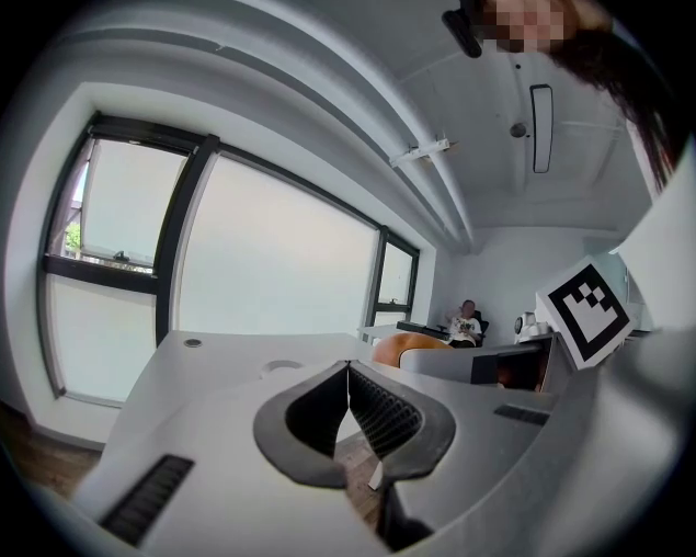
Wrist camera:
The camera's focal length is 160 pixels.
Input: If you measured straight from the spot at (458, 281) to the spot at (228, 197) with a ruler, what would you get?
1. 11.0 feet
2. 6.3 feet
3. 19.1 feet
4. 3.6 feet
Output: 1
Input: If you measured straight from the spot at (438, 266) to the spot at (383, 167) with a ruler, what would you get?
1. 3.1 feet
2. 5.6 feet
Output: 2
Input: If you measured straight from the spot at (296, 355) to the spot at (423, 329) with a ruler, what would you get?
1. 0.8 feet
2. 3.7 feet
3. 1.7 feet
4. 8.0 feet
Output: 2
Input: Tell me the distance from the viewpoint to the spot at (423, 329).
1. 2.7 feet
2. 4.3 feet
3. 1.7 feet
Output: 2
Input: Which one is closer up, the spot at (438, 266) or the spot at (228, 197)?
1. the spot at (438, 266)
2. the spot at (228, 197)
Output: 2
